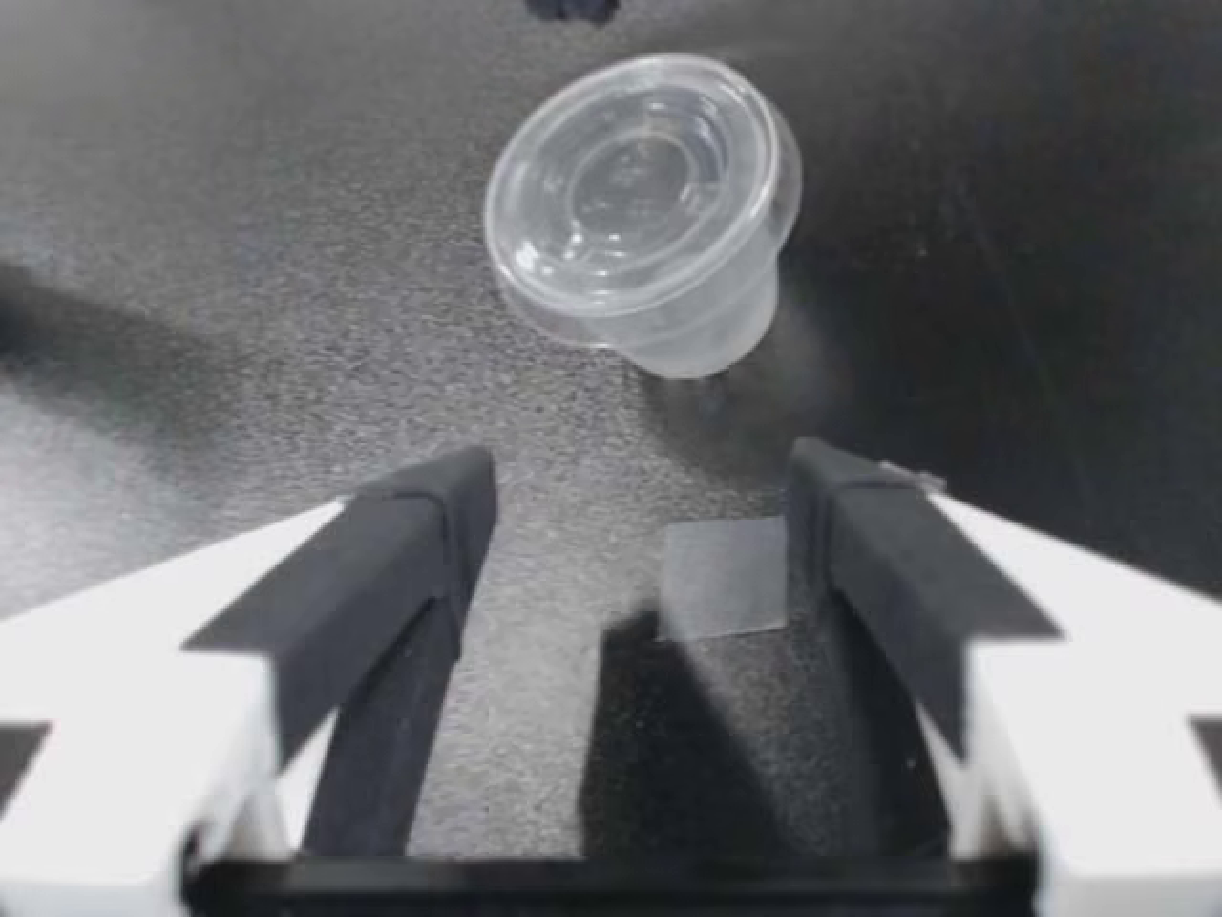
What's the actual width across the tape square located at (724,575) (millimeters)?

19 millimeters

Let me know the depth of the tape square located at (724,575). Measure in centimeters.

17.3 centimeters

